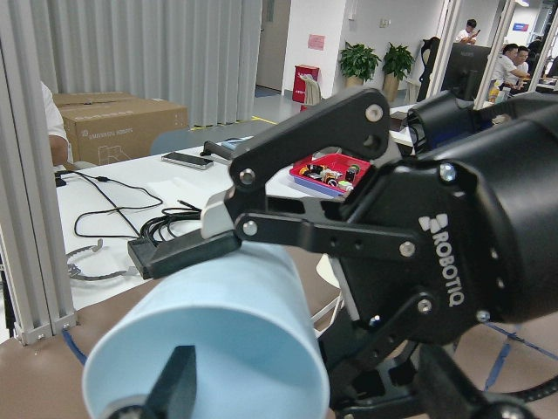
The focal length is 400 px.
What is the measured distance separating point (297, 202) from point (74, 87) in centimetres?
374.3

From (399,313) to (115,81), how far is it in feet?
12.813

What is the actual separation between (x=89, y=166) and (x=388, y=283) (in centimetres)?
159.8

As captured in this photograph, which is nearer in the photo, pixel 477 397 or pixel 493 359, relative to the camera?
pixel 477 397

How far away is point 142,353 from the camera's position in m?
0.138

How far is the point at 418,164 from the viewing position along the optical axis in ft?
0.488

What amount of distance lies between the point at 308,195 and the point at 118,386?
109.6 centimetres

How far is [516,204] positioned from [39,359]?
0.543 meters

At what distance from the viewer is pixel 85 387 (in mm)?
131

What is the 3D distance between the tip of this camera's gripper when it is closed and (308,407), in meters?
0.020

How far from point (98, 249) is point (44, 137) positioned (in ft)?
1.556

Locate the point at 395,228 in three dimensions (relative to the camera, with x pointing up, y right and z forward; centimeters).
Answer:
(-0.6, 4.3, 15.1)

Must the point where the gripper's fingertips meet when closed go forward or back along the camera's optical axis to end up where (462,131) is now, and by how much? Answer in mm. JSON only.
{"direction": "forward", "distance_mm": 51}

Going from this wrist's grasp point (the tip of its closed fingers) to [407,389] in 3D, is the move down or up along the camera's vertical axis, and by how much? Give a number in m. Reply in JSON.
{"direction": "down", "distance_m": 0.020}

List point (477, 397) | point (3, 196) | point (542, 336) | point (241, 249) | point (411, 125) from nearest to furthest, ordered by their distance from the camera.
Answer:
point (477, 397) < point (241, 249) < point (411, 125) < point (3, 196) < point (542, 336)

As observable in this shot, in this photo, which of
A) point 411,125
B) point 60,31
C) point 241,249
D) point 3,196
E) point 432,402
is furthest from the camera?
point 60,31

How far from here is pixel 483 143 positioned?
14.8cm

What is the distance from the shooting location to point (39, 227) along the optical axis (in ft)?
1.487

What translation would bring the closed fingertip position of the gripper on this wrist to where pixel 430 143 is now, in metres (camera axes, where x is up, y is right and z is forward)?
(0.094, 0.068, 0.057)

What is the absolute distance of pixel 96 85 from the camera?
3455mm

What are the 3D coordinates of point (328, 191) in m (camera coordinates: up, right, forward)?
(0.059, 0.141, 1.215)

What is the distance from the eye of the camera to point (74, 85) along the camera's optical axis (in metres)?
3.327

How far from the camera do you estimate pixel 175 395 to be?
0.389 feet

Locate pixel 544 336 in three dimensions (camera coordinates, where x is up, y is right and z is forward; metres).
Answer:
(-0.197, 0.415, 0.635)

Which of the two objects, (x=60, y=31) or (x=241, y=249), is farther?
(x=60, y=31)

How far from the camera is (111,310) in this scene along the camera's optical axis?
57.7 centimetres

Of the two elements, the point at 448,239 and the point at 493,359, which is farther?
the point at 493,359
